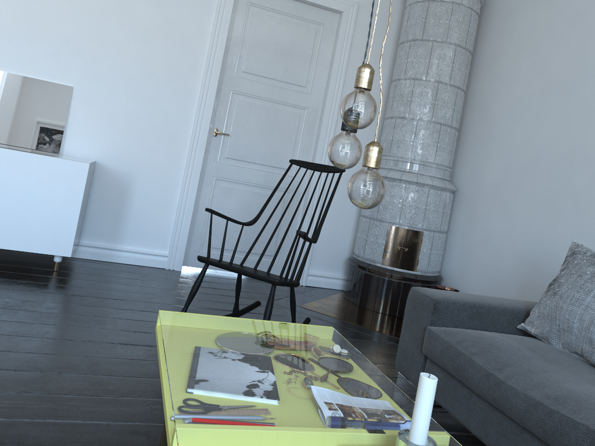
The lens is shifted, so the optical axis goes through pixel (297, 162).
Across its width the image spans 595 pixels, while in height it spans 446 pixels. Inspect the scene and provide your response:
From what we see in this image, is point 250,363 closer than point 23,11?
No

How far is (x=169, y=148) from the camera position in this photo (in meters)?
3.98

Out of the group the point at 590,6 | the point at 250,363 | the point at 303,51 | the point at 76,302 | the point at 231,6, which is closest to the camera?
the point at 76,302

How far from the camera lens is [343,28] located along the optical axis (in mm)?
4359

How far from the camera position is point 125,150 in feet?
12.7

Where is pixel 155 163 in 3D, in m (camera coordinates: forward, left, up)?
(3.96, 1.10, -0.01)

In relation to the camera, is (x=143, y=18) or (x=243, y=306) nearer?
(x=243, y=306)

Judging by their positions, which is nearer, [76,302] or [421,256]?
[76,302]

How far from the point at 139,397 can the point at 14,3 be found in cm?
302

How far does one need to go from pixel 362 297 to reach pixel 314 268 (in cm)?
58

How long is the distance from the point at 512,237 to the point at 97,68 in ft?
10.5

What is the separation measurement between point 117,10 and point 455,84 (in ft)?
8.69

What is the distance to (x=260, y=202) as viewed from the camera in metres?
4.27

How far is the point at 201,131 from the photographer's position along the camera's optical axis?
13.2 feet

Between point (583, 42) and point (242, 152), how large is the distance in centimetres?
256

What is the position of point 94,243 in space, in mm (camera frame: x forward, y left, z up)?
(3839, 1524, -613)

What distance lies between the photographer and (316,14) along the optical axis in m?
4.37

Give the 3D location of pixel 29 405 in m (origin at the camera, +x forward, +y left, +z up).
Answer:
(1.67, 0.87, -0.79)

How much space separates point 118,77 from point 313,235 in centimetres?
202

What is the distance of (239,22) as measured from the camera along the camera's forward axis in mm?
4171

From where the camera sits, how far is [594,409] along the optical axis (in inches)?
60.0

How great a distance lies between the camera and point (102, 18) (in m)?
3.81

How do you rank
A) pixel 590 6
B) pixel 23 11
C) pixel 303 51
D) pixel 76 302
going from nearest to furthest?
pixel 76 302 → pixel 590 6 → pixel 23 11 → pixel 303 51
